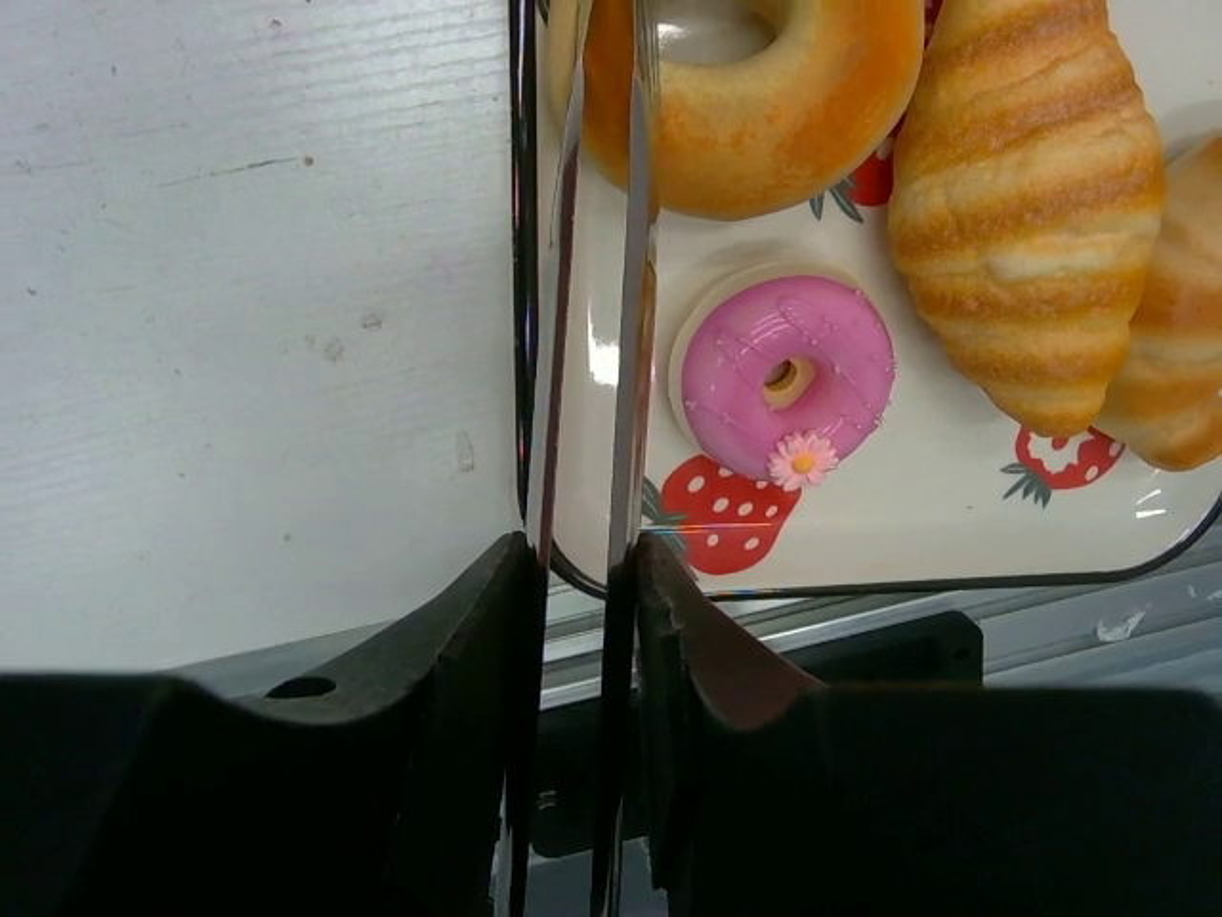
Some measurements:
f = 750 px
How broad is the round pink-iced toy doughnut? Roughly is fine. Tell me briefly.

About 6 cm.

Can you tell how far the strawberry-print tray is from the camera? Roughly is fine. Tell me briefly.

Close to 28 cm.

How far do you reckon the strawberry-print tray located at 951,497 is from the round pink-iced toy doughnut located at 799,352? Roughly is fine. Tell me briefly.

Around 11 cm.

